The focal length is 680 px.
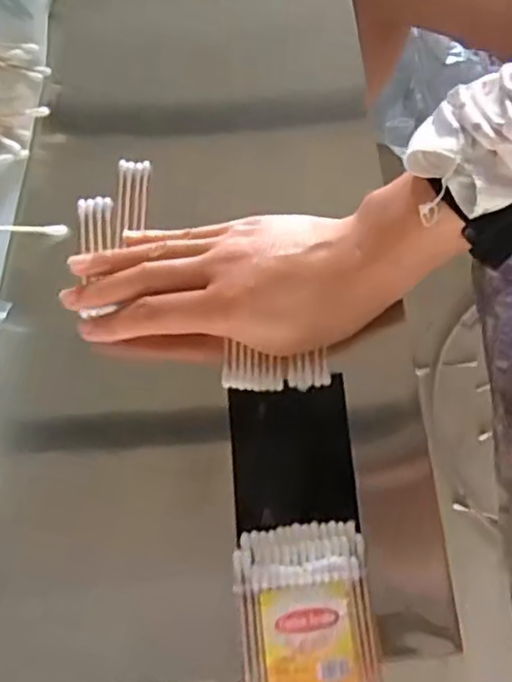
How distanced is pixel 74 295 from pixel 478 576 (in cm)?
60.4

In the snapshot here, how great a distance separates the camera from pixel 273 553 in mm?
336

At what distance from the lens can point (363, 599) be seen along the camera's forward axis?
329 mm

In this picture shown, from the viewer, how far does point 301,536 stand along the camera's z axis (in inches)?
13.36

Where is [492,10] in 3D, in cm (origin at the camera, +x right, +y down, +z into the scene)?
(16.9, -23.5, 44.7)

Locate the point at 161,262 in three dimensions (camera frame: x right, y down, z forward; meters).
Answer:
(-0.048, -0.042, 0.347)

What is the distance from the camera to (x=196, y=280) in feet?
1.117

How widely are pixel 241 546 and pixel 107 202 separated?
0.204 meters

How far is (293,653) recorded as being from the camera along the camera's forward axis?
32.1cm

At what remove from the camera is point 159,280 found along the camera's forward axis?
1.132 ft

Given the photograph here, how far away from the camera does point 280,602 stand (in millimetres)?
328

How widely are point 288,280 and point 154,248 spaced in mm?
77

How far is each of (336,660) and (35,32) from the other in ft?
1.297

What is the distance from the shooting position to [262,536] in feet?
1.126

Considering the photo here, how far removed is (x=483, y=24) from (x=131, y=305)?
1.085 feet

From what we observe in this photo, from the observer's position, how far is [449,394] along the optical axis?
0.851 meters

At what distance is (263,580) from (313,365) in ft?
0.343

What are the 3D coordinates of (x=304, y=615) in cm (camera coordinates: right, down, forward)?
(2.3, 12.1, 32.6)
